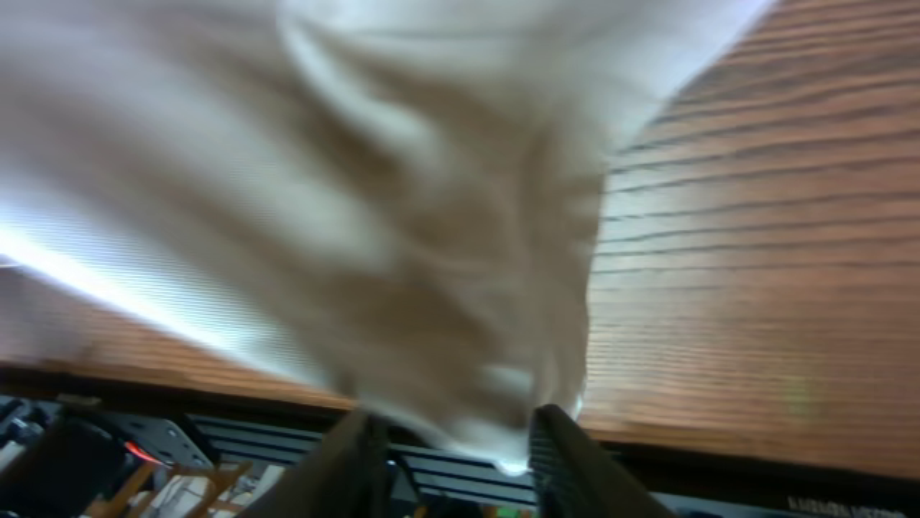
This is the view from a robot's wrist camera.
Q1. For alignment with the cloth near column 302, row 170, what lateral step should the arm take? Answer in cm. Number only. Use signs: + is right.
A1. -6.2

Q2. How far must you still advance to be level with the cloth? Answer in cm. Number only.
A2. 11.2

Q3. Looking through the gripper camera, what's the vertical distance between the gripper's aim line and the cloth? Answer in cm. Number only. Count down as positive.
A3. -2.5

